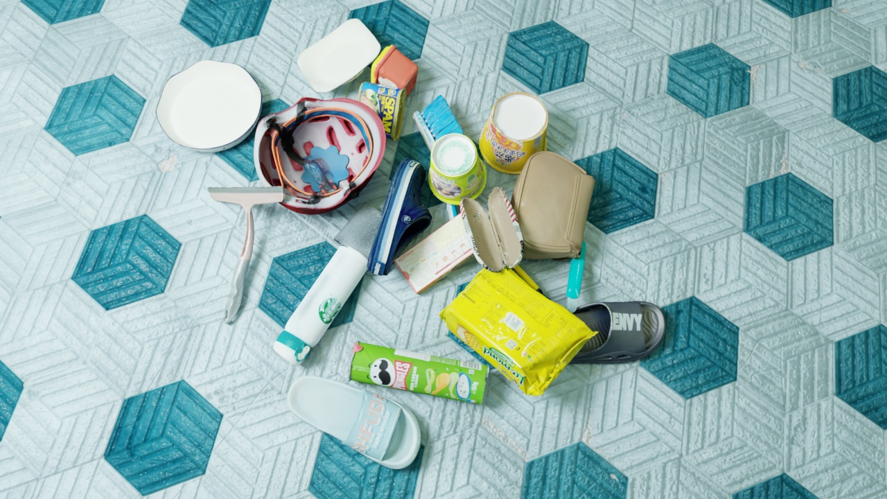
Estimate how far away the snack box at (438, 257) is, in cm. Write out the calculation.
Opposite edges: (405, 277), (468, 233)
Actual size ≈ 14.2 cm
Size in the image = √((468 - 405)² + (277 - 233)²) = 77 px
Focal length ≈ 640 px
Distance = focal length × actual size / size in the image = 640 × 14.2 / 77 = 118.0 cm
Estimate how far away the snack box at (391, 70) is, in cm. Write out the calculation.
Opposite edges: (372, 63), (416, 81)
Actual size ≈ 9.7 cm
Size in the image = √((416 - 372)² + (81 - 63)²) = 48 px
Distance = focal length × actual size / size in the image = 640 × 9.7 / 48 = 129.3 cm
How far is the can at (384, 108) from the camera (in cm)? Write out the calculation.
Opposite edges: (403, 89), (392, 139)
Actual size ≈ 10.2 cm
Size in the image = √((403 - 392)² + (139 - 89)²) = 51 px
Distance = focal length × actual size / size in the image = 640 × 10.2 / 51 = 128.0 cm
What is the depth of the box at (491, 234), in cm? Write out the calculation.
Opposite edges: (492, 190), (516, 266)
Actual size ≈ 14.2 cm
Size in the image = √((516 - 492)² + (266 - 190)²) = 80 px
Distance = focal length × actual size / size in the image = 640 × 14.2 / 80 = 113.6 cm
